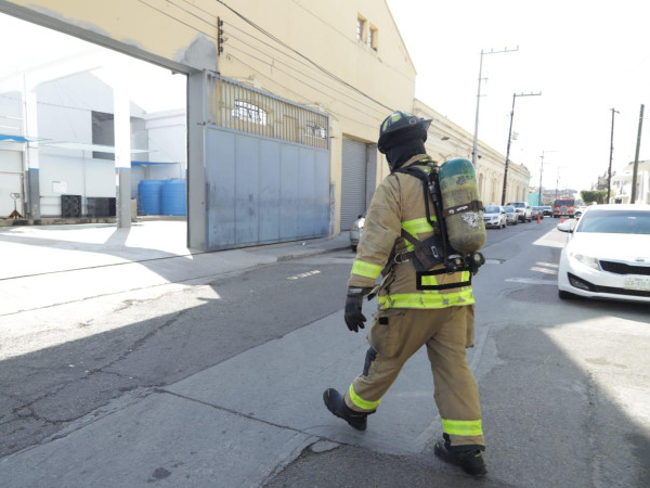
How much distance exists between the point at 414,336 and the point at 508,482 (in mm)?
925

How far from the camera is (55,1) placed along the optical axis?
8.12m

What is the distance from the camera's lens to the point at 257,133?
1387 cm

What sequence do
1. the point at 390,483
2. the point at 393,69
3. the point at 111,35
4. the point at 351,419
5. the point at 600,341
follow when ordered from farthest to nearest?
the point at 393,69
the point at 111,35
the point at 600,341
the point at 351,419
the point at 390,483

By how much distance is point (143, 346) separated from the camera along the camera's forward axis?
490cm

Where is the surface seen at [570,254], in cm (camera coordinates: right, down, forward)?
(360, 15, 744)

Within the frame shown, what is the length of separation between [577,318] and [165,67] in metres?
10.2

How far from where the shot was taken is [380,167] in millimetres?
23352

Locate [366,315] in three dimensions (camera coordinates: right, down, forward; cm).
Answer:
(54, 93, 640)

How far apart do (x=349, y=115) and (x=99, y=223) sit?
478 inches

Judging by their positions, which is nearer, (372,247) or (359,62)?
(372,247)

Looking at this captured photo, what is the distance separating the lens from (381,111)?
23.7 meters

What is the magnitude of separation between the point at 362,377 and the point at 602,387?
7.83 ft

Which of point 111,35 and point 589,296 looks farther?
point 111,35

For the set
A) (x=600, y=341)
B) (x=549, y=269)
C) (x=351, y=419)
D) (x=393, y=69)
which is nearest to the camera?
(x=351, y=419)

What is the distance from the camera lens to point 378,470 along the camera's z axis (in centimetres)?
279

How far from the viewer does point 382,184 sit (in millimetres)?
2902

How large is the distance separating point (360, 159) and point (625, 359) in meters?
18.0

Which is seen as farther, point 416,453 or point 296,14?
point 296,14

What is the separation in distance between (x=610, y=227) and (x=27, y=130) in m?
20.9

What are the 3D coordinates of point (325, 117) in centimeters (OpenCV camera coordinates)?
(0, -466, 1781)

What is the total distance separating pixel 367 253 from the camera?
279 centimetres

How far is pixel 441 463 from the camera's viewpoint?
9.54 feet
